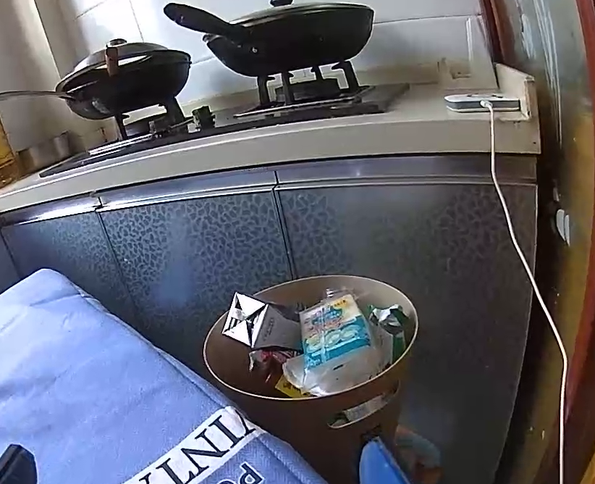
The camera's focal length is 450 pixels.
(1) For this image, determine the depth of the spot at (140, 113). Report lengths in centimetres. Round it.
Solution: approx. 104 centimetres
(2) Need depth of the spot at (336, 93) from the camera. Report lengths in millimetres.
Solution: approx. 833 millimetres
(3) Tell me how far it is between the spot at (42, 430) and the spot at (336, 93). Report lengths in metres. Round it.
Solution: approx. 0.75 metres
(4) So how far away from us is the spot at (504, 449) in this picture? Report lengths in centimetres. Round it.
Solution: approx. 68 centimetres
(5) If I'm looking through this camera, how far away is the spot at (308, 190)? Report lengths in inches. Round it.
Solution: approx. 25 inches
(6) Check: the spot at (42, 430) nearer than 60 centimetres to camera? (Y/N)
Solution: Y
